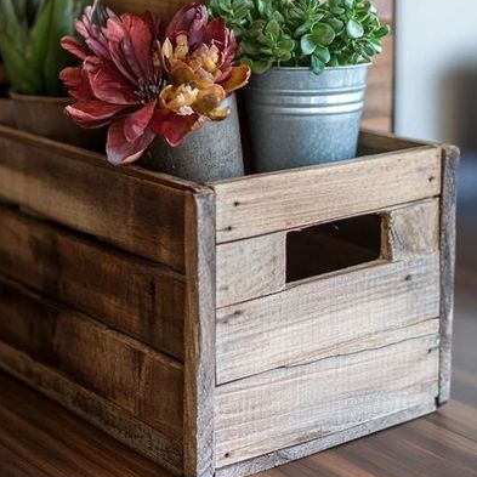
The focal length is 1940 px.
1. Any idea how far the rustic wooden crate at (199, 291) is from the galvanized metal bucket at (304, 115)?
Roughly 0.18 metres.
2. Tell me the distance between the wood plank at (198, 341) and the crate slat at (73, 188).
About 0.20 metres, straight-line.
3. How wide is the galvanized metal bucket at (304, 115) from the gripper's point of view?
Approximately 0.10 metres.
